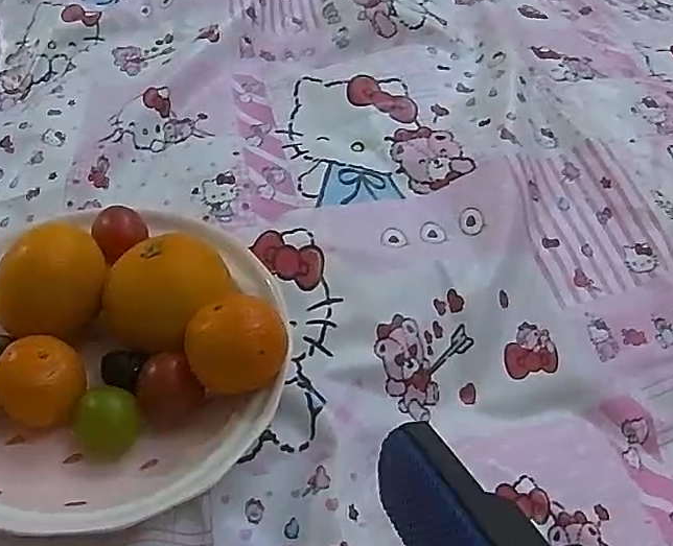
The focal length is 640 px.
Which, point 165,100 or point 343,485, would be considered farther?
point 165,100

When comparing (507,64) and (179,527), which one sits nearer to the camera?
(179,527)

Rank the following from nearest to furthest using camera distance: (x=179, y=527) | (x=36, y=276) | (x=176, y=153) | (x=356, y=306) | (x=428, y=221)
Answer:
(x=179, y=527) < (x=36, y=276) < (x=356, y=306) < (x=428, y=221) < (x=176, y=153)

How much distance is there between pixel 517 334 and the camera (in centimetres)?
31.6

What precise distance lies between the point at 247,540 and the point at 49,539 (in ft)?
0.266

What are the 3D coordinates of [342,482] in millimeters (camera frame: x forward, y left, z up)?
(256, -6, -84)

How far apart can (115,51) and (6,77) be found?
0.100 meters

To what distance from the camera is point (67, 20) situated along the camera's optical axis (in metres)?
0.498

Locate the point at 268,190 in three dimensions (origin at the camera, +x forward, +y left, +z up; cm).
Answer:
(37.7, 4.0, 4.8)

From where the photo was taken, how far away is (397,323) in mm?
306

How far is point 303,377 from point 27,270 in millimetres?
138

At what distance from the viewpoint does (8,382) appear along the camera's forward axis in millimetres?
254

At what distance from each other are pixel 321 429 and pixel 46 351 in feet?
0.414

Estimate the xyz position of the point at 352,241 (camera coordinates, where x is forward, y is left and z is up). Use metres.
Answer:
(0.343, -0.009, 0.016)

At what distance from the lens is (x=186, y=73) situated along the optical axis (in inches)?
17.52

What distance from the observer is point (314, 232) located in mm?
349

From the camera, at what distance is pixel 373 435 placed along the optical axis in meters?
0.275

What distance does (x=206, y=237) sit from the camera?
0.337m

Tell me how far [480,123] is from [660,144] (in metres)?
0.133

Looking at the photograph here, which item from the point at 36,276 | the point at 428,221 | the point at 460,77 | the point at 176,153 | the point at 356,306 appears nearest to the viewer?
the point at 36,276

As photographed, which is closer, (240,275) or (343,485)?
(343,485)

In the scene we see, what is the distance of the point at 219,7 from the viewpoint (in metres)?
0.509

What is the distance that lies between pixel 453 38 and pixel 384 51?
6.1 centimetres
